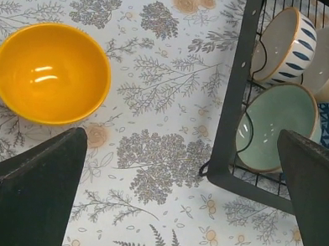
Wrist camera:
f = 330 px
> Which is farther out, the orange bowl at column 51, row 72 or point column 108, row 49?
point column 108, row 49
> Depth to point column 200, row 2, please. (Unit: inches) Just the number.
19.8
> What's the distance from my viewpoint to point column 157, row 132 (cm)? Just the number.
41.6
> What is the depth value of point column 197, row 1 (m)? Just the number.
0.500
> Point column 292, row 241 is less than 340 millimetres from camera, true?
no
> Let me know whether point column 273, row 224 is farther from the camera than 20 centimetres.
yes
